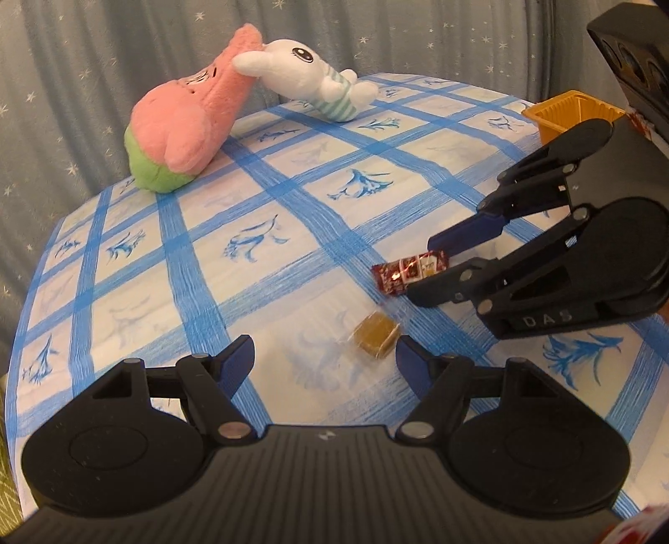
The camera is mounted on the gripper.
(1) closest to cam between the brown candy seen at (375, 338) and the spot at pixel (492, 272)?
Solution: the spot at pixel (492, 272)
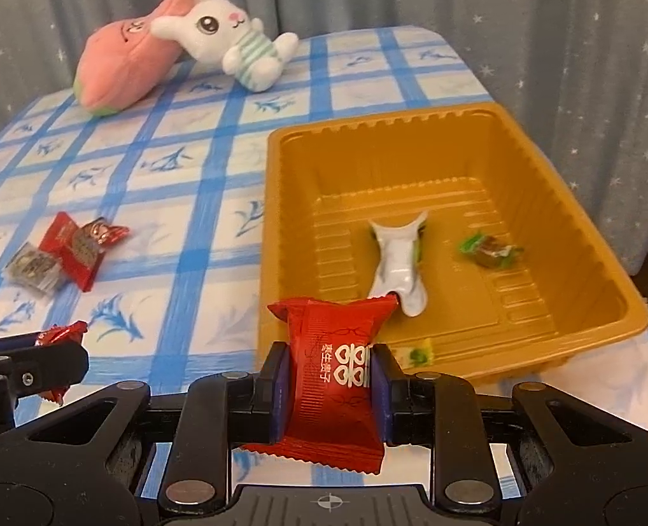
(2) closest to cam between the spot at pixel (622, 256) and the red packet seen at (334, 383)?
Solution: the red packet seen at (334, 383)
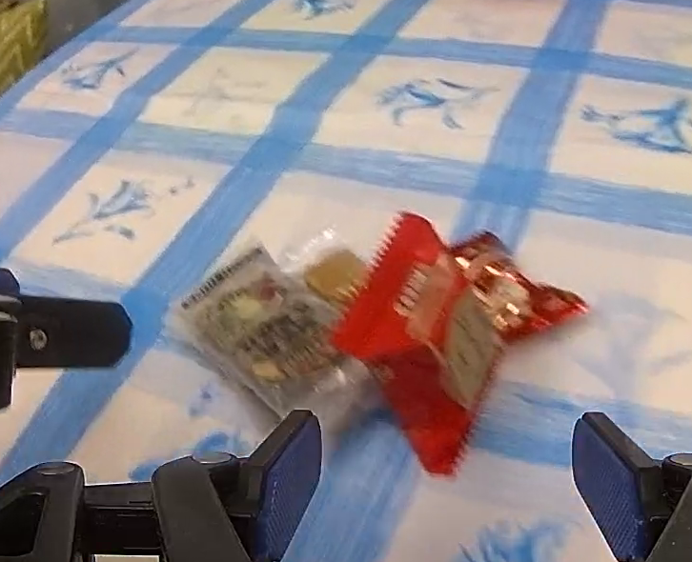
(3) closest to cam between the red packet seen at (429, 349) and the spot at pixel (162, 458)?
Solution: the red packet seen at (429, 349)
